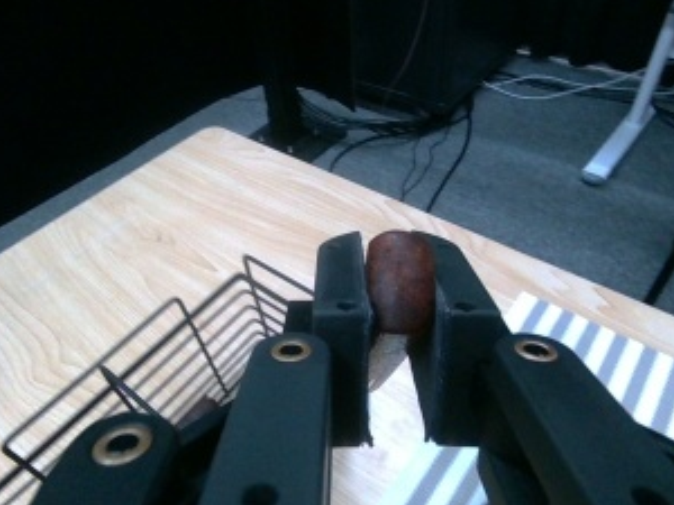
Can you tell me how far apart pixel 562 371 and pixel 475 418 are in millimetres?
21

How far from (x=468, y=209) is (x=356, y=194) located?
3.130 ft

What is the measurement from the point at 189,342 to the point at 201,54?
1327mm

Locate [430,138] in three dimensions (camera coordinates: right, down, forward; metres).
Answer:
(0.332, -0.408, 1.739)

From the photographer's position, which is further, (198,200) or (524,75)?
(524,75)

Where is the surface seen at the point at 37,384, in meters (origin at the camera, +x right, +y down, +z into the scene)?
(-0.265, 0.117, 0.429)

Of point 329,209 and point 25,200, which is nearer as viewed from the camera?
point 329,209

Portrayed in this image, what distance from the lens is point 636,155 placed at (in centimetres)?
156.4

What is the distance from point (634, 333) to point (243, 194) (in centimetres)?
43.3

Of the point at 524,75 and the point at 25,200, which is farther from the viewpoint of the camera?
the point at 524,75

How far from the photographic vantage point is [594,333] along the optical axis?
418mm

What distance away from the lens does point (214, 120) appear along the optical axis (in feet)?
6.080

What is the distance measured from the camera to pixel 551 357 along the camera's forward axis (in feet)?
0.224

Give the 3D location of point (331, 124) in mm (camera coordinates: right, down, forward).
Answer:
(-20, -469, 1787)

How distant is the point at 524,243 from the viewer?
1338mm

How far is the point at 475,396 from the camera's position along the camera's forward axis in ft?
0.258

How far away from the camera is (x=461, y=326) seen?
2.97 inches

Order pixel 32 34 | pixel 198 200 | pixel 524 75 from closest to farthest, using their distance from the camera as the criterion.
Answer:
pixel 198 200
pixel 32 34
pixel 524 75

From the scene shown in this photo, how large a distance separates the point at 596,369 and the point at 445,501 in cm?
16.7

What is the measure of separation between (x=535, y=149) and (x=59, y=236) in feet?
4.885

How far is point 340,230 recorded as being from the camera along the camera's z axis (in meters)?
0.537

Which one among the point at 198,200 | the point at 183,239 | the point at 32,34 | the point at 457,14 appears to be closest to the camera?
the point at 183,239

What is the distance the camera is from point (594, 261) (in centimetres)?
127.3
